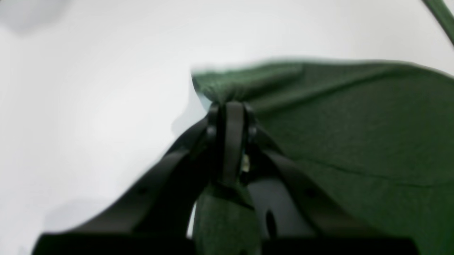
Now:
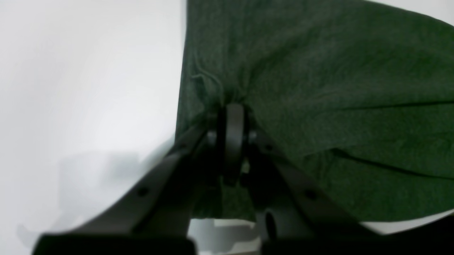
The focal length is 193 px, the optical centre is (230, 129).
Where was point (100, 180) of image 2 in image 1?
out of view
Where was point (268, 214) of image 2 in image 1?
on the gripper
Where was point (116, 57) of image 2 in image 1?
out of view
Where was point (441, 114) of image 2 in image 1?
out of view
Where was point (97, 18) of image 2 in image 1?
out of view
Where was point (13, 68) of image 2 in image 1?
out of view
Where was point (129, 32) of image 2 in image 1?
out of view
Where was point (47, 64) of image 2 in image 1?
out of view
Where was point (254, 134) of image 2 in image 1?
on the gripper
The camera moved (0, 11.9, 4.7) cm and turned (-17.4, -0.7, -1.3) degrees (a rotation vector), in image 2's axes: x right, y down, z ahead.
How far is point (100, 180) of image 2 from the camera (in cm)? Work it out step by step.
Same point in image 1: out of view, so can't triangulate
Depth ≈ 12.3 cm
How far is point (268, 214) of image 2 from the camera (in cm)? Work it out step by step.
Same point in image 1: it moves with the camera, so can't triangulate
Depth ≈ 8.0 cm
